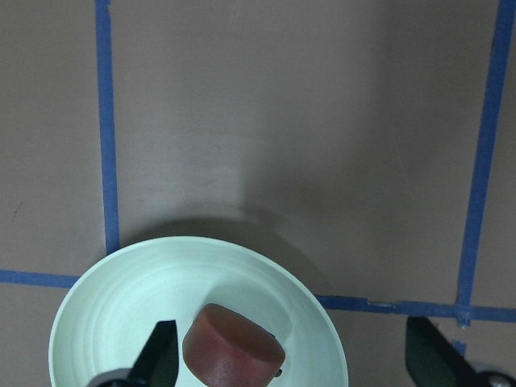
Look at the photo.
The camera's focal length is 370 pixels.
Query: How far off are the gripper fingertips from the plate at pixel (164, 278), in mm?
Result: 123
